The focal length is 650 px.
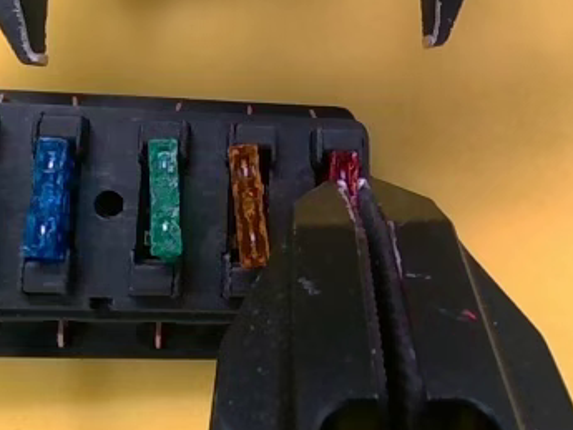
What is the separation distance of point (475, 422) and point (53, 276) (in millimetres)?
64

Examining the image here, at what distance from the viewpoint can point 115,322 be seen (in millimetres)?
110

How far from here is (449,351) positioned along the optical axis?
0.06 m

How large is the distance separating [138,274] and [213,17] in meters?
0.06

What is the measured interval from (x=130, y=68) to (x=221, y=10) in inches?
0.92

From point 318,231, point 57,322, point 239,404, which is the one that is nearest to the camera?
point 239,404

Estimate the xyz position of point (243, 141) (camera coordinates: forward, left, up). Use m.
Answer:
(0.108, 0.007, 0.012)

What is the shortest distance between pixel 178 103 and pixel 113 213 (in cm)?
2.4

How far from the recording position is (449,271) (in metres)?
0.07

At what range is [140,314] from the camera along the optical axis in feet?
0.33

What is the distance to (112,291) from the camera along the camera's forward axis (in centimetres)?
10.0

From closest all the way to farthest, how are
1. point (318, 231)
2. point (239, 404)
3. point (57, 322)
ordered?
point (239, 404), point (318, 231), point (57, 322)

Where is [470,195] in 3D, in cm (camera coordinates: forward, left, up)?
(12.9, -3.7, 0.4)

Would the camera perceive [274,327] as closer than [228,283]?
Yes

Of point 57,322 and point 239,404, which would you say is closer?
point 239,404

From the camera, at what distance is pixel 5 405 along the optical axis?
11.9 cm

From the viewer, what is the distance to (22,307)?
9.8 cm

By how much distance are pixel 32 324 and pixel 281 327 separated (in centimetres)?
6.1

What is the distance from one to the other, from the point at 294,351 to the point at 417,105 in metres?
0.08

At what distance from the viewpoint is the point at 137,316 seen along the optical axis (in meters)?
0.10

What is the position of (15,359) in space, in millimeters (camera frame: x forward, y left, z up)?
(121, 49, -26)

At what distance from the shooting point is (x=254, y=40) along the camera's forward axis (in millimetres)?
136
